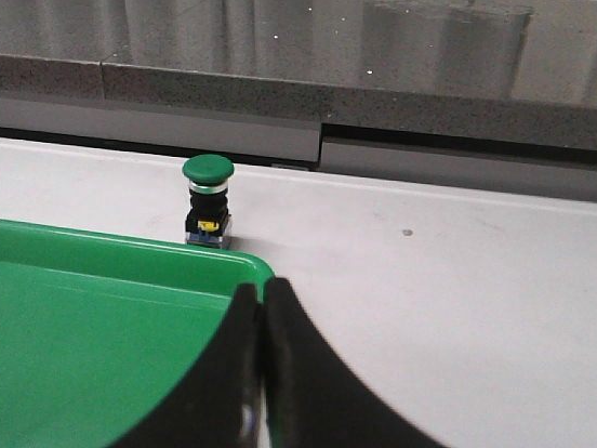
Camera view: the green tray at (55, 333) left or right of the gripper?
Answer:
left
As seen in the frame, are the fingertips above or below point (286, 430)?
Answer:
above
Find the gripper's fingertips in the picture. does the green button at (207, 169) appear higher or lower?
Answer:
higher
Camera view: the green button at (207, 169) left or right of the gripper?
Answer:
left
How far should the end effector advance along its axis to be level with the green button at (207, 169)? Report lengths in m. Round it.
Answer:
~0.27 m
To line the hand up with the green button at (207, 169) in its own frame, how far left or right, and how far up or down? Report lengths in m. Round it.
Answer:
left: 0.04 m; down: 0.06 m
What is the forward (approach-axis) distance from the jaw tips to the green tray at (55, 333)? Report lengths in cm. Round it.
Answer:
~19 cm
